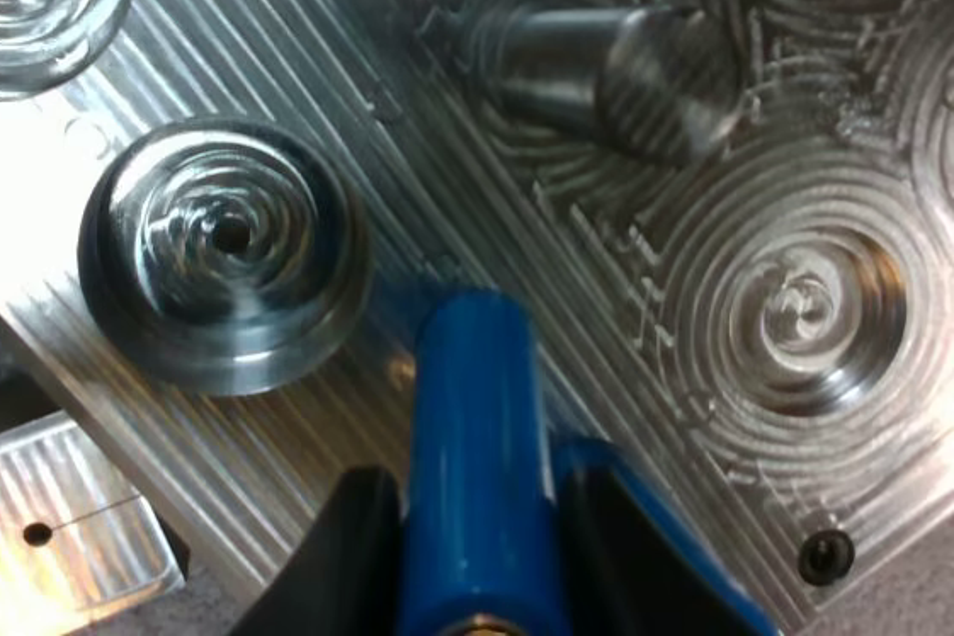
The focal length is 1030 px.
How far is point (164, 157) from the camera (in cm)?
14.4
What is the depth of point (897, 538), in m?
0.177
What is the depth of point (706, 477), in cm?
16.7
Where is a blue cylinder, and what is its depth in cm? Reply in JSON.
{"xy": [480, 543], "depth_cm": 9.7}
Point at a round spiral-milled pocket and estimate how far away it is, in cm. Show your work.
Position in the image: (227, 261)
Edges: (80, 256), (369, 256)
Size in pixels = 369 − 80 = 289 px
Physical size ≈ 4.0 cm
Distance from the camera = focal length × physical size ÷ size in pixels = 1030 × 4.0 ÷ 289 = 14.3 cm
